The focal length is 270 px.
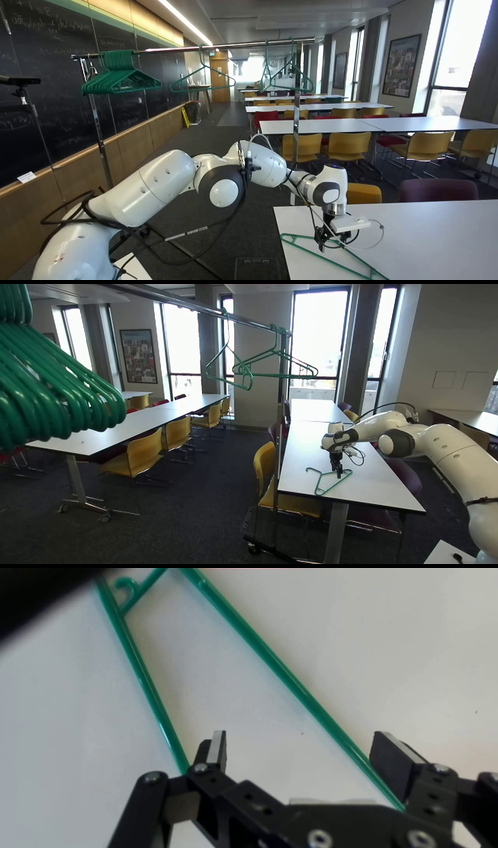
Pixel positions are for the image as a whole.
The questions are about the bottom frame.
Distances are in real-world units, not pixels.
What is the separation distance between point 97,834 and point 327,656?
227 mm

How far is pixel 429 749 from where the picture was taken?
201 mm

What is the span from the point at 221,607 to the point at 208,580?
1.9cm

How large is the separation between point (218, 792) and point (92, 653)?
149 mm

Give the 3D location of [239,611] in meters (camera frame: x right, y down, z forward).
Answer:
(-0.004, -0.066, 0.182)

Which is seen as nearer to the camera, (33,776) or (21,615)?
(21,615)

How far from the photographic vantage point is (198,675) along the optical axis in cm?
19.0

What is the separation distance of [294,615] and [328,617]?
24mm

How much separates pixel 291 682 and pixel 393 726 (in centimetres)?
8.4

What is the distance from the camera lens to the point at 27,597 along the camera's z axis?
18.0cm

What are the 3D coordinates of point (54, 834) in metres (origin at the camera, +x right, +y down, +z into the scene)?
(-0.154, 0.103, 0.216)

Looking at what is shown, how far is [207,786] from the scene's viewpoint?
10.3 centimetres

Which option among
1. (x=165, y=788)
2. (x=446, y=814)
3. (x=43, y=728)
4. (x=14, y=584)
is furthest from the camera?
(x=43, y=728)

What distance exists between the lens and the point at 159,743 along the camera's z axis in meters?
0.20

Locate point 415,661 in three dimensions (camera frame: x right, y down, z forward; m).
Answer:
(0.121, -0.033, 0.188)

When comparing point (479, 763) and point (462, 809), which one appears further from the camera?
point (479, 763)

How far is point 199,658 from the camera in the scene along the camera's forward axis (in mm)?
188

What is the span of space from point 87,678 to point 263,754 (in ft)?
0.46

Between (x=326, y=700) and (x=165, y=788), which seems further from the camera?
(x=326, y=700)

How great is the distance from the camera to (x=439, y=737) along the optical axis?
19.9 centimetres

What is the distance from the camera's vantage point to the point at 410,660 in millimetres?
188

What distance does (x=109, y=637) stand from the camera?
186mm

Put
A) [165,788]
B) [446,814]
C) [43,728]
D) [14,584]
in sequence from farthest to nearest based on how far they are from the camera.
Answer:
[43,728] → [14,584] → [165,788] → [446,814]
